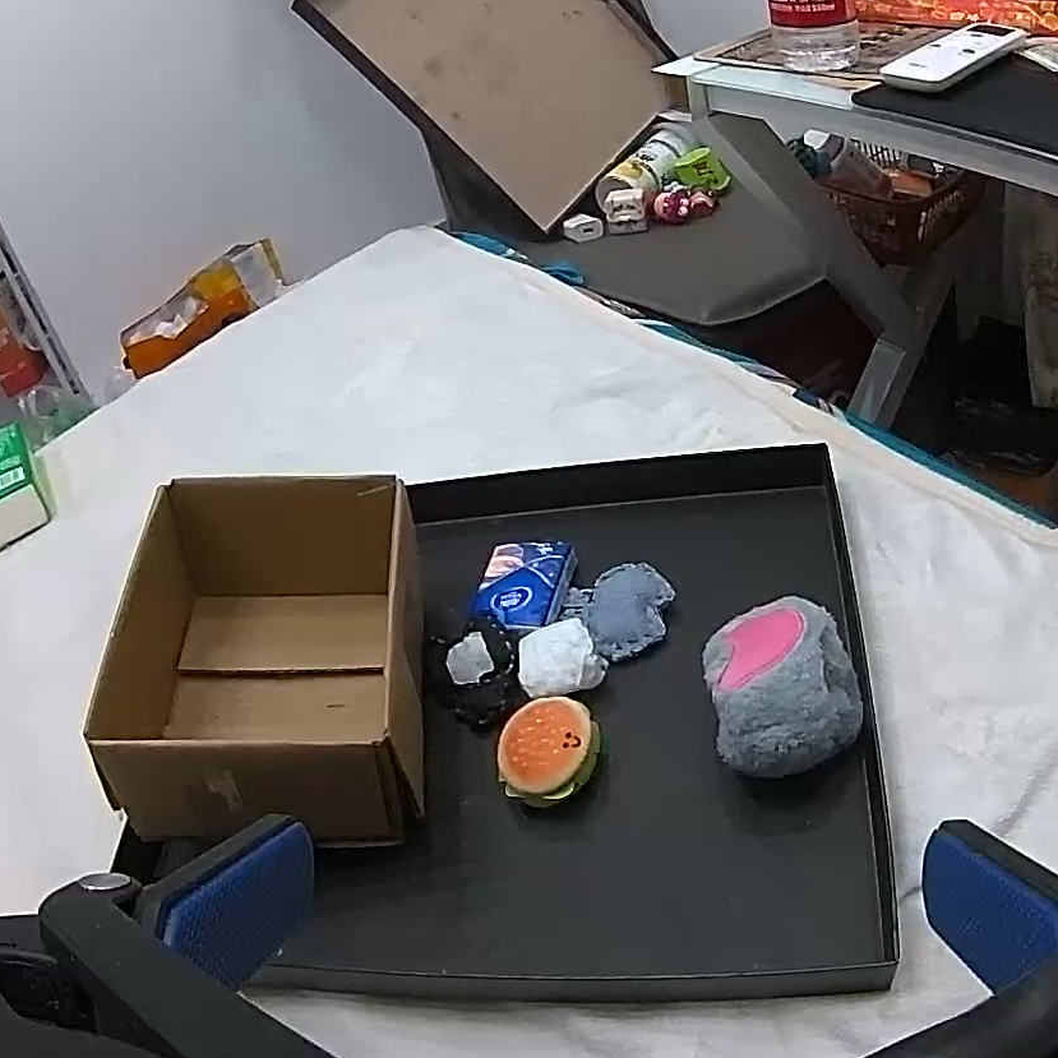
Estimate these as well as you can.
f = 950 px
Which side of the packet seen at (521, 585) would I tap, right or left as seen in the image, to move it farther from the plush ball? right
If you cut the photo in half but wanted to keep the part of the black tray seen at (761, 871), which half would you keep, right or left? right
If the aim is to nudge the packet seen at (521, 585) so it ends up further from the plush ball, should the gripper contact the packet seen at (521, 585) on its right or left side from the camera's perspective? right
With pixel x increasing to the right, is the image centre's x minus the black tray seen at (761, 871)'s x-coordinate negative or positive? negative
